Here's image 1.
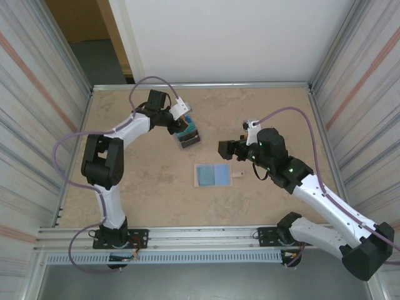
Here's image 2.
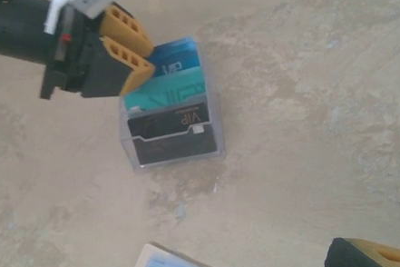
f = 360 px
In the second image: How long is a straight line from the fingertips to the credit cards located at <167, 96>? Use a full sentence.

From the end effector fingertips to the credit cards located at <167, 96> it is 312 mm.

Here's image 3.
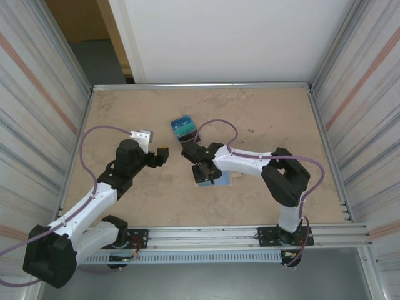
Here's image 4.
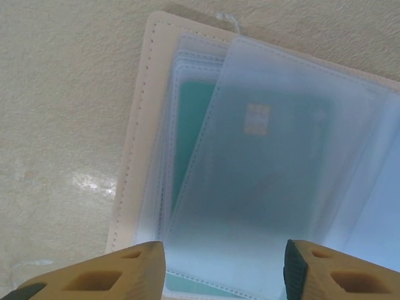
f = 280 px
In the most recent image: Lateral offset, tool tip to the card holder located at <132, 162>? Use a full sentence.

To be in line with the card holder located at <132, 162>, the fingertips should slide 38 mm left.

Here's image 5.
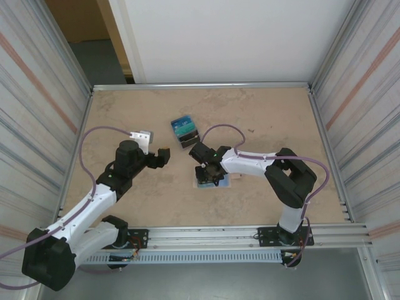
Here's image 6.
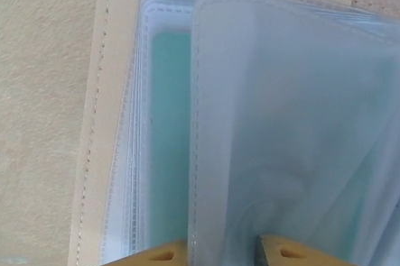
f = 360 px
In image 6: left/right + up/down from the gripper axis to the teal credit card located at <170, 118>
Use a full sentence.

Getting the TCP in line with the teal credit card located at <170, 118> takes 15 mm left and 34 mm up.

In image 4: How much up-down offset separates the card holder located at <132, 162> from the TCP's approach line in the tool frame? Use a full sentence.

The vertical component of the card holder located at <132, 162>'s offset from the gripper axis, in the wrist image, is 19 mm up.

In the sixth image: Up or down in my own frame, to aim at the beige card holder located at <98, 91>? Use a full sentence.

For the fingers to point right at the beige card holder located at <98, 91>, the wrist-cam view says move up.

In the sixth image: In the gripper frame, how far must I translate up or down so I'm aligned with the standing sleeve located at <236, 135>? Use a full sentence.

In tool coordinates, the vertical delta from the gripper's pointing axis to the standing sleeve located at <236, 135> is 32 mm up.

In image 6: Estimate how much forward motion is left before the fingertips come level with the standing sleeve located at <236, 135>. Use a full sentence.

The axial distance from the jaws to the standing sleeve located at <236, 135> is 6 mm.

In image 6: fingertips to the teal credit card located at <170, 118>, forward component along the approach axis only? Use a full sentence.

Ignoring sideways offset, the teal credit card located at <170, 118> is ahead of the fingertips along the gripper's axis by 11 mm.

